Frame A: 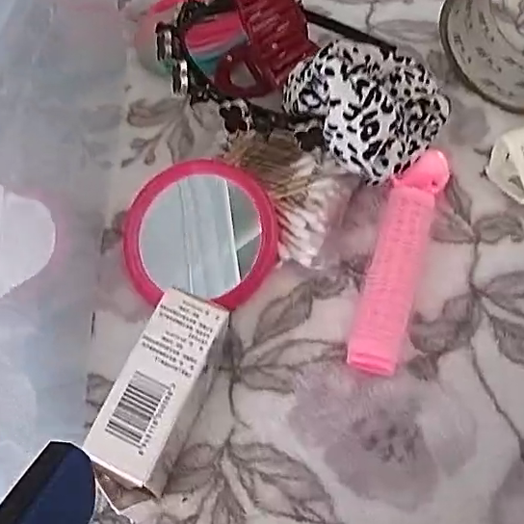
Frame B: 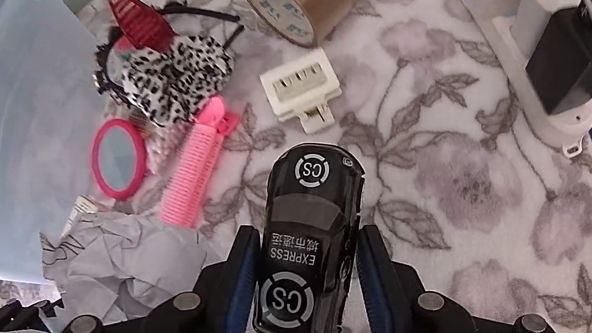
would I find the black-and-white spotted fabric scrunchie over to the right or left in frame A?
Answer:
Right.
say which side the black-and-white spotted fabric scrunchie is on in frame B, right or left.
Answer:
Left.
